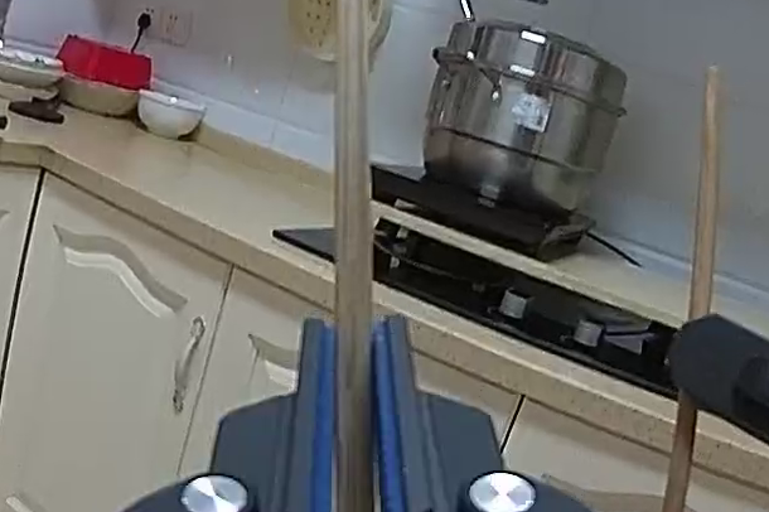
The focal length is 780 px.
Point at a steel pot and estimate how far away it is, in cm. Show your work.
Pixel: (525, 105)
Endpoints: (437, 63), (610, 146)
Size in the image = sqrt((610 - 437)^2 + (146 - 63)^2) = 192 px
Real size ≈ 27.9 cm
Depth = focal length * real size / size in the image = 780 * 27.9 / 192 = 113.3 cm
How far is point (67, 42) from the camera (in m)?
1.752
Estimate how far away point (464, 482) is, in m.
0.083
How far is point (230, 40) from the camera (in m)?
1.731
